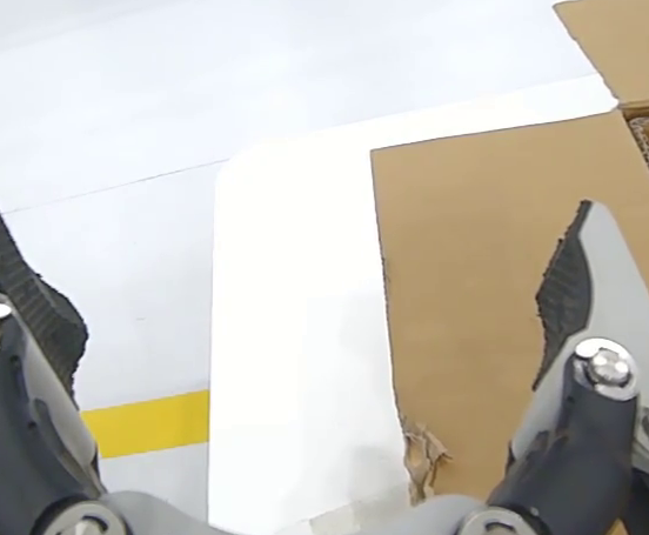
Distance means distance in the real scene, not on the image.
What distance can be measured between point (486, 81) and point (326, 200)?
1110 mm

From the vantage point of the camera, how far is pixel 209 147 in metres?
1.47

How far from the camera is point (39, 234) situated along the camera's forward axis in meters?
1.42

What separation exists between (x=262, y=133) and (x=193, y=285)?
455mm

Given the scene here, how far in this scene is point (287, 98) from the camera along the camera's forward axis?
1.52m

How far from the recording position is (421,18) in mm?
1609

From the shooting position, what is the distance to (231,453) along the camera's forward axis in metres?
0.39

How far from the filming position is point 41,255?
4.541 ft

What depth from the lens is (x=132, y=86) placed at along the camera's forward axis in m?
1.67

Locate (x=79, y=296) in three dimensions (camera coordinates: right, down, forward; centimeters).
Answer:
(-57.4, 7.2, 130.5)

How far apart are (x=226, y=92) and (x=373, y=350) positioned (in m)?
1.33

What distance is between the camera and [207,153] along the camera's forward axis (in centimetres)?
146.5

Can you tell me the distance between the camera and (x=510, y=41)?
1.50 metres

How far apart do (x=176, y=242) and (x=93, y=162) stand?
420 millimetres

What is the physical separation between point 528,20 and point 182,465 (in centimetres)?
142.0

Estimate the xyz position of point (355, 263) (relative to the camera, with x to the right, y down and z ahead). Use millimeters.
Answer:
(24, -3, 455)

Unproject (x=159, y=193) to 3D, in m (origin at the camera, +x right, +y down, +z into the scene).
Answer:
(-0.425, -0.187, 1.420)
